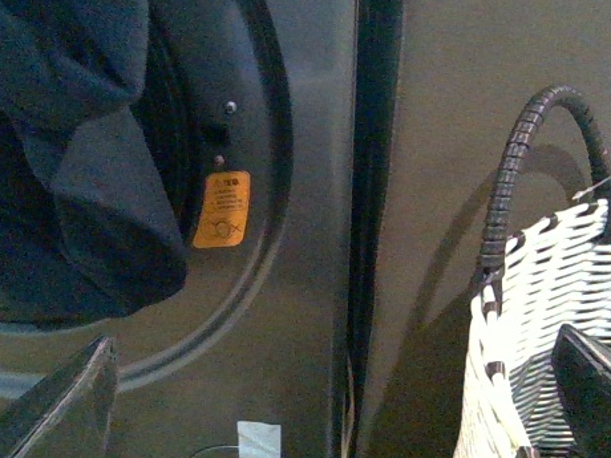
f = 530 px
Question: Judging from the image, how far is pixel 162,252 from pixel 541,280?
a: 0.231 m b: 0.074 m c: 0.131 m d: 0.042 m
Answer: a

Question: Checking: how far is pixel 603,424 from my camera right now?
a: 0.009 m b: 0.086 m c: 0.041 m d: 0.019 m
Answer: b

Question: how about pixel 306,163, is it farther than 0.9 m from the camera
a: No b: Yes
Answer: a

